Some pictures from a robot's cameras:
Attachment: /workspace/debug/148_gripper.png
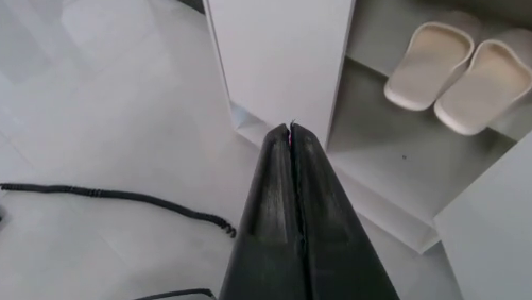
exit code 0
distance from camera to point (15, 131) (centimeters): 107.5
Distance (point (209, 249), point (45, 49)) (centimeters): 96.3
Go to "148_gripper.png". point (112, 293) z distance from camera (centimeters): 83.2
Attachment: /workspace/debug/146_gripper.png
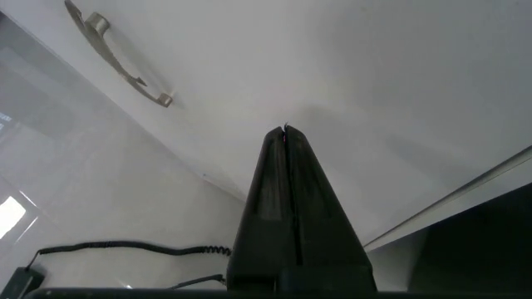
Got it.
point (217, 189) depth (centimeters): 96.1
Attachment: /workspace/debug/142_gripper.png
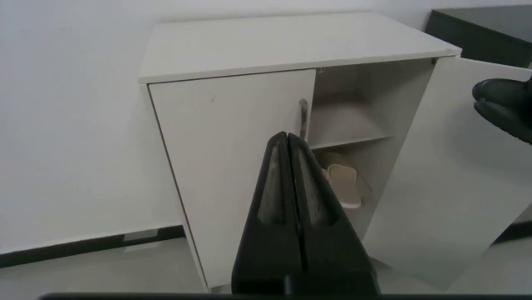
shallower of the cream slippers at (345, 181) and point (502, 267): cream slippers at (345, 181)
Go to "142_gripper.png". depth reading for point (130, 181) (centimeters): 83.7
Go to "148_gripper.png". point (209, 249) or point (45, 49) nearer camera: point (209, 249)
